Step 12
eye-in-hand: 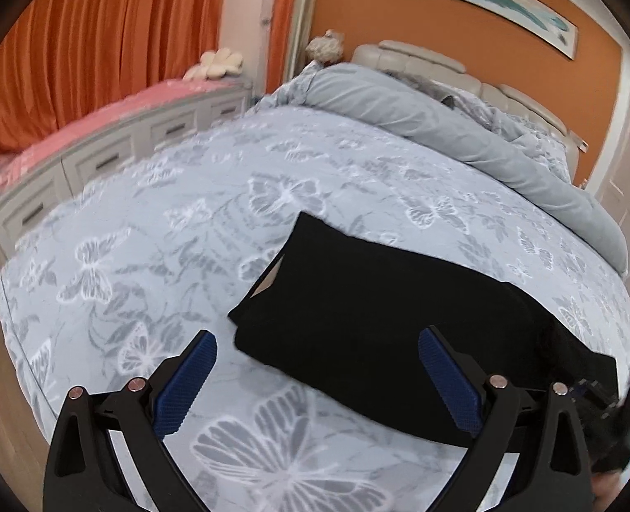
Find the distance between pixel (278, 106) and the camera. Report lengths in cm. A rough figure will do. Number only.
92

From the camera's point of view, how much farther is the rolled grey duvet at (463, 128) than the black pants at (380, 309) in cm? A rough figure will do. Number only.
50

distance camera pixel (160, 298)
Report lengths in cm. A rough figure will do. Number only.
23

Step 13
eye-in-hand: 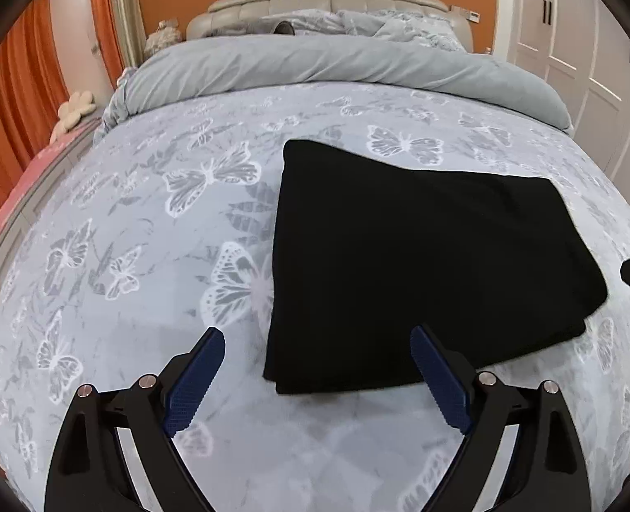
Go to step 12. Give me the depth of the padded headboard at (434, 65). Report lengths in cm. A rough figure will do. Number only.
124

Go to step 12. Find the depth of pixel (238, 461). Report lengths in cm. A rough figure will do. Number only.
14

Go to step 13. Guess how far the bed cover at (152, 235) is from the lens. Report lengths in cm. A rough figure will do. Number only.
26

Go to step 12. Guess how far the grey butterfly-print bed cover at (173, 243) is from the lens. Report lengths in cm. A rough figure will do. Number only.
29

